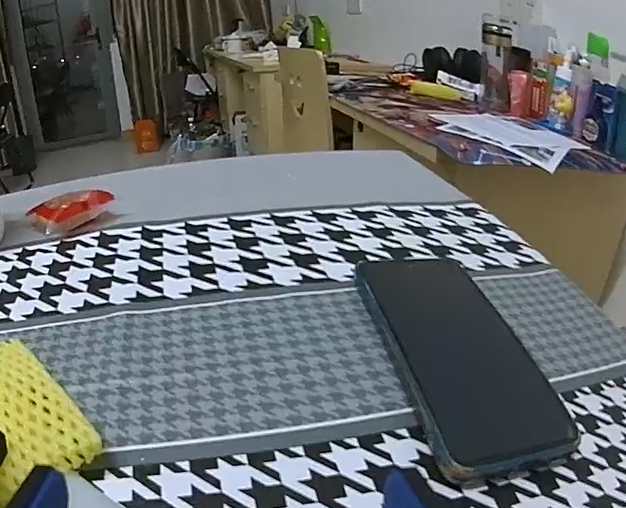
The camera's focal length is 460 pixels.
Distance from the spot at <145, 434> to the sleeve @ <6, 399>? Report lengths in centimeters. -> 6.7cm.
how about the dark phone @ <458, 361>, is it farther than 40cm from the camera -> No.
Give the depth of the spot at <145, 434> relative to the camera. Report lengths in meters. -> 0.179m.
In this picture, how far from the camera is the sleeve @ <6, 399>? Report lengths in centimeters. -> 16.3cm.
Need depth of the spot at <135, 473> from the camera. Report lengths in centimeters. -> 16.1cm.
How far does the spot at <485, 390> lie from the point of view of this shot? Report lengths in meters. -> 0.198m.
